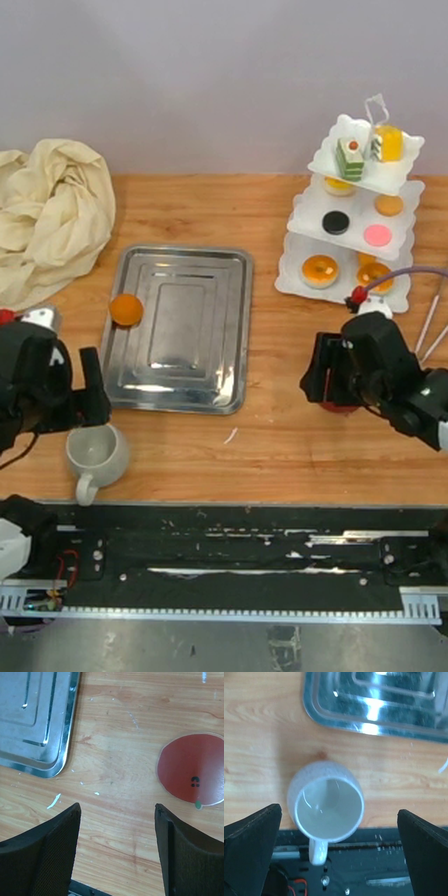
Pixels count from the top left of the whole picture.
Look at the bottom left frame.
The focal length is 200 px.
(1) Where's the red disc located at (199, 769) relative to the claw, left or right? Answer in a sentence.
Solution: For alignment with the red disc located at (199, 769), the direction of travel is right.
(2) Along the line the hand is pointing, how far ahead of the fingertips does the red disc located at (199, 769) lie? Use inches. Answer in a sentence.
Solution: Along the tool axis, the red disc located at (199, 769) sits beyond the tool tip by 3in.
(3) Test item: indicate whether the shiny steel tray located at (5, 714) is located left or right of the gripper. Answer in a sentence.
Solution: In this image, the shiny steel tray located at (5, 714) sits on the gripper's left.
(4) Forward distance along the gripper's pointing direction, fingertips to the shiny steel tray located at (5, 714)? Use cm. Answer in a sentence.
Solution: For the fingertips to be even with the shiny steel tray located at (5, 714), the arm must advance 19cm.
